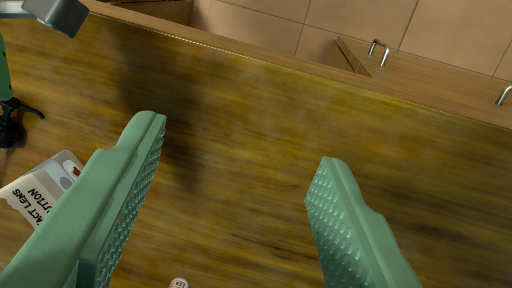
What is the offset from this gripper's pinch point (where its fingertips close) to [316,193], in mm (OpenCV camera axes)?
(29, 16, -10)

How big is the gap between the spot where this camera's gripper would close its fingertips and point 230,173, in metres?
0.34

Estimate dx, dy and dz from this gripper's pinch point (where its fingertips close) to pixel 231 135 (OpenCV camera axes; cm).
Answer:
(-2.5, -1.3, 31.1)

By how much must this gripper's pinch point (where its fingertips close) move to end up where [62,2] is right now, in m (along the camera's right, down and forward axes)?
(-0.105, -0.084, 0.061)

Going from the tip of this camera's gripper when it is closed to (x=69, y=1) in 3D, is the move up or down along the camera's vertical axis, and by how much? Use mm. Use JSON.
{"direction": "up", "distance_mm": 86}

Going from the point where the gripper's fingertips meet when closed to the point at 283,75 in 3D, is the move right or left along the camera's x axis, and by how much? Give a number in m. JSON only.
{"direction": "right", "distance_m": 0.038}

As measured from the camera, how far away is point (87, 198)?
0.261 ft

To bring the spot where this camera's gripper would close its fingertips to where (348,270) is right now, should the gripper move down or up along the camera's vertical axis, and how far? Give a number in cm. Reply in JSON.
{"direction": "down", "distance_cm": 3.2}

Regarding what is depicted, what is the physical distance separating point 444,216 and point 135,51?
0.44 m

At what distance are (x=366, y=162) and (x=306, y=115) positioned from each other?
0.10m

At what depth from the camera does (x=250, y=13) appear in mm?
1121

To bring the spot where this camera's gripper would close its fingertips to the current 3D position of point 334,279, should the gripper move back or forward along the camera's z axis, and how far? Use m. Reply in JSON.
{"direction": "back", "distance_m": 0.042}

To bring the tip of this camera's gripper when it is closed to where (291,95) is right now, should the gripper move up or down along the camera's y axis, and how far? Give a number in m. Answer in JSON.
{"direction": "up", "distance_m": 0.060}

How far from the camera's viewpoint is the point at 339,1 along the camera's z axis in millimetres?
1076

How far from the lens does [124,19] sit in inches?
16.69

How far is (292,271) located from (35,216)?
1.120 ft

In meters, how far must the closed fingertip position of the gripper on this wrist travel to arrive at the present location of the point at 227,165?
0.33

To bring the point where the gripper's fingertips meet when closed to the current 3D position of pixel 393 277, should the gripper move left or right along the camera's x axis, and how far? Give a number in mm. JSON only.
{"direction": "right", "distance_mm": 39}

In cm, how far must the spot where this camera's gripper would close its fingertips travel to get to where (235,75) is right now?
29.4

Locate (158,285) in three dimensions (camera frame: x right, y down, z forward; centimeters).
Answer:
(-15.5, 22.5, 57.1)
